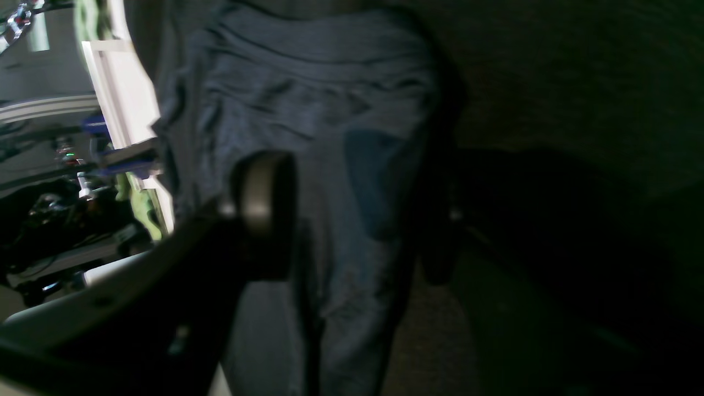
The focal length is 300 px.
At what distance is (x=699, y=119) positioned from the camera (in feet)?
0.190
